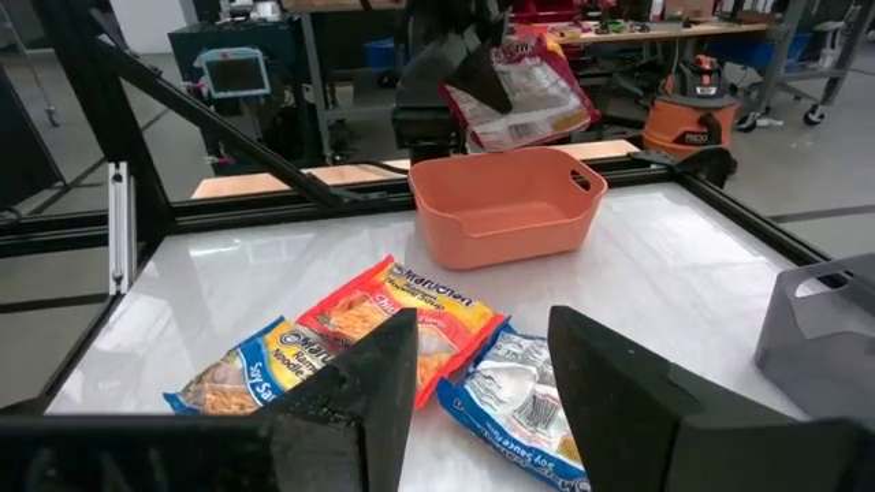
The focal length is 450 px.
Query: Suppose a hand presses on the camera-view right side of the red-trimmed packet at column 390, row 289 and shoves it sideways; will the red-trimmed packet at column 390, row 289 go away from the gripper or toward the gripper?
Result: away from the gripper
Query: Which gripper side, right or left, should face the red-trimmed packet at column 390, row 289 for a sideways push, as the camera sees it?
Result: left
